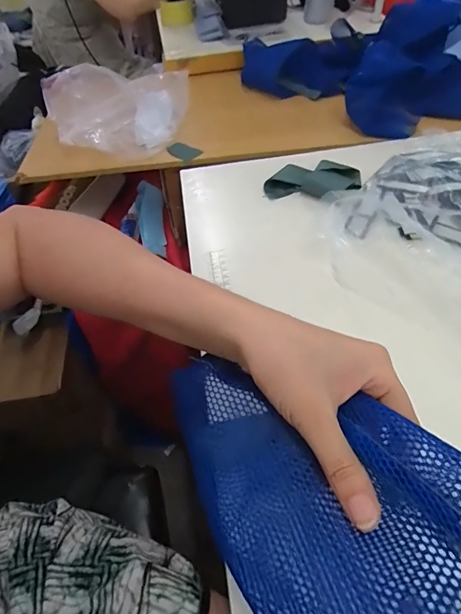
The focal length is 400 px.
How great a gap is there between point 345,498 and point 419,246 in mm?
310

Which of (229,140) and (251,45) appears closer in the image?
(229,140)

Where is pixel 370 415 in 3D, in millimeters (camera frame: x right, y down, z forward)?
(80, 59, 248)

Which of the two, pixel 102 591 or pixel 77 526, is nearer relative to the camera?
pixel 102 591

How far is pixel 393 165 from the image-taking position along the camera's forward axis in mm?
507

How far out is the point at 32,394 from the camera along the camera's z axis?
59.9cm

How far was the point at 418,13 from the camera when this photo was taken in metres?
0.60

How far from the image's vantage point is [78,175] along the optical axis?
55.1cm

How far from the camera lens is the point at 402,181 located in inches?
19.11

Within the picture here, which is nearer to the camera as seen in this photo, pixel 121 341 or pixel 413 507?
pixel 413 507

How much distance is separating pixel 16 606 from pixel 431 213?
0.56 m

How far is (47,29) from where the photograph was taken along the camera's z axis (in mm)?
1090

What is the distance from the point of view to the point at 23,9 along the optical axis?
1566 millimetres

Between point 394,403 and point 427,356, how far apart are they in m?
0.16

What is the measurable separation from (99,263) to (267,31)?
0.85m

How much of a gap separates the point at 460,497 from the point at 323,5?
3.334 feet

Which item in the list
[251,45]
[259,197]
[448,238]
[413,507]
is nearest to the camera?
[413,507]

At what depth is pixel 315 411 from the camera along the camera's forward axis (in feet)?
0.80

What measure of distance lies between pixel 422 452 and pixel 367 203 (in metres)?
0.31

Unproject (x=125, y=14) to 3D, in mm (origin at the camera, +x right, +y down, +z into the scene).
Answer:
(-294, -827, 995)

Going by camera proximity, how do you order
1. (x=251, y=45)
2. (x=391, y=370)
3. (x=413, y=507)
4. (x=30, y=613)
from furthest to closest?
1. (x=251, y=45)
2. (x=30, y=613)
3. (x=391, y=370)
4. (x=413, y=507)

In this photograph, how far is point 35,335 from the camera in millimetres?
639

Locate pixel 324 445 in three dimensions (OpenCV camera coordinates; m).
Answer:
(0.052, 0.074, 0.241)
